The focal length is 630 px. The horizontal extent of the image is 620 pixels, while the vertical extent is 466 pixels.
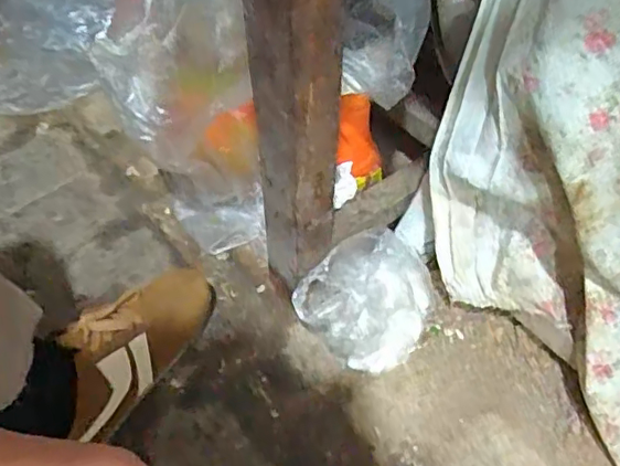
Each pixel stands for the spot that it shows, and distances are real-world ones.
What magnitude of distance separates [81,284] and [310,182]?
0.371 m

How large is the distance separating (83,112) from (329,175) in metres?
0.551

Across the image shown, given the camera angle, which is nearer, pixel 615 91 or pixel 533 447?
pixel 615 91

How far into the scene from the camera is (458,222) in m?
0.630

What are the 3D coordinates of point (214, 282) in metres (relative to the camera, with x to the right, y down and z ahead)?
(-0.118, 0.061, 0.779)

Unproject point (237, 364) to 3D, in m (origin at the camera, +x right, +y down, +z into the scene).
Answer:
(-0.081, 0.148, 0.710)

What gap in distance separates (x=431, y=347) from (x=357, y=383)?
101 mm

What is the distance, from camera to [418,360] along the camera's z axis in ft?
2.337

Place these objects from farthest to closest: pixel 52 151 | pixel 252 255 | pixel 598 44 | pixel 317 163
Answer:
pixel 52 151
pixel 252 255
pixel 317 163
pixel 598 44

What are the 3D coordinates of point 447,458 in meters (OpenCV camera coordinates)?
(0.141, 0.232, 0.648)

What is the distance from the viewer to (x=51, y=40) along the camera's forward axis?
99.3 cm

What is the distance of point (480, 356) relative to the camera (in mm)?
712

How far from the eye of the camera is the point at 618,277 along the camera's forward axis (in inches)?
20.94

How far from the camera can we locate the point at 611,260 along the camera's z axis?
520 mm

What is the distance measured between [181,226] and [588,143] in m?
0.532

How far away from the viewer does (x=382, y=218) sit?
2.301 feet

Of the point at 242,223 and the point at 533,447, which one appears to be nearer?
the point at 533,447

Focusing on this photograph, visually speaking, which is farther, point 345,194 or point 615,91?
point 345,194

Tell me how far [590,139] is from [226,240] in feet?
1.549

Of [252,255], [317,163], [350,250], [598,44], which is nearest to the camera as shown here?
[598,44]

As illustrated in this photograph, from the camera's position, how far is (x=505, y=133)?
0.522m

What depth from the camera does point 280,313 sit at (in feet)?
2.425

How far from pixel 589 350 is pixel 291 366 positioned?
306 mm
